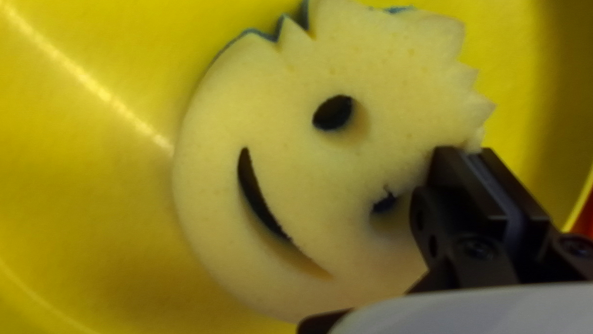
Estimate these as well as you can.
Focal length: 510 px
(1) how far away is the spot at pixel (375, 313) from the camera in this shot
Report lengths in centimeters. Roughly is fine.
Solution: 8cm
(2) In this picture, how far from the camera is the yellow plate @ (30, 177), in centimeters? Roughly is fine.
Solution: 18cm
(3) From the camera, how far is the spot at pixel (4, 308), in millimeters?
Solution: 188mm
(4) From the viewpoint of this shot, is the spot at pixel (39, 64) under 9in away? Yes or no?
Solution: yes
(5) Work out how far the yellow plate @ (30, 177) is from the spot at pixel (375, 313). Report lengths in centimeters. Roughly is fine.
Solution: 15cm
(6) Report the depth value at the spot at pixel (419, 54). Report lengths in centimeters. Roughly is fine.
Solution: 15cm
